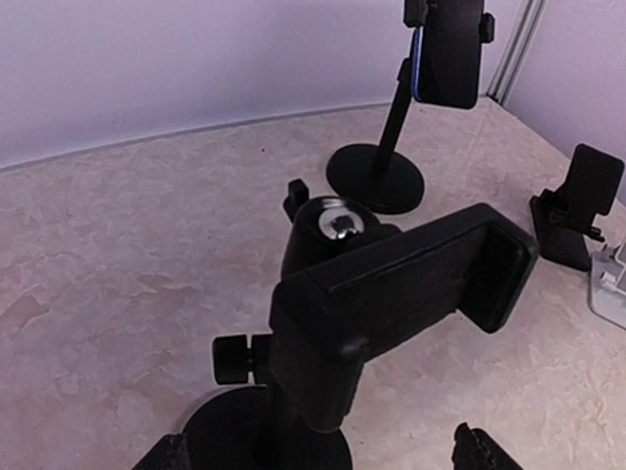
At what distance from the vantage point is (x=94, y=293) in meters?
0.349

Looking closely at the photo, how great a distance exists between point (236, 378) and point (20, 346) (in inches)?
8.90

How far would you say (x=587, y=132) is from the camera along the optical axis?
0.720 meters

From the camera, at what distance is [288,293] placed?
99 mm

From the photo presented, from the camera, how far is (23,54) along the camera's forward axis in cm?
39.0

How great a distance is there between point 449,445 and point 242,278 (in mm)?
212

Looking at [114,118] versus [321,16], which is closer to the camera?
[114,118]

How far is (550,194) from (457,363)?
29.4 cm

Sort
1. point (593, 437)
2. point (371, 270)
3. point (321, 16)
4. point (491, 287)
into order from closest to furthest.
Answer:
point (371, 270) < point (491, 287) < point (593, 437) < point (321, 16)

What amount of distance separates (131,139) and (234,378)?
435 millimetres

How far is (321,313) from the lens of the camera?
95 mm

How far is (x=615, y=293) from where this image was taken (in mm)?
437

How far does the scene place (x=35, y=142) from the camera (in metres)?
0.460

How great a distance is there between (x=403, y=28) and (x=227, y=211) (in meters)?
0.393

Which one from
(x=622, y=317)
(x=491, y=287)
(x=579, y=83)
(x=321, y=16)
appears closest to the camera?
(x=491, y=287)

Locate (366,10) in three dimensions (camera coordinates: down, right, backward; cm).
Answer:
(-29.9, 7.1, -57.7)

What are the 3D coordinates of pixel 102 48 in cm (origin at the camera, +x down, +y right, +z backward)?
(-19.4, -22.2, -43.6)

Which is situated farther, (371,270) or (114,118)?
(114,118)

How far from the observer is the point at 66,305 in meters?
0.335

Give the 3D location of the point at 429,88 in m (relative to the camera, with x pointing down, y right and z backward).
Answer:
(-0.121, 0.096, -0.370)

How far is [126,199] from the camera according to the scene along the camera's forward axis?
0.435m

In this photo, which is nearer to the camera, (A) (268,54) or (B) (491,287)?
(B) (491,287)

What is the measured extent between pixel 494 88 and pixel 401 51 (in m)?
0.294
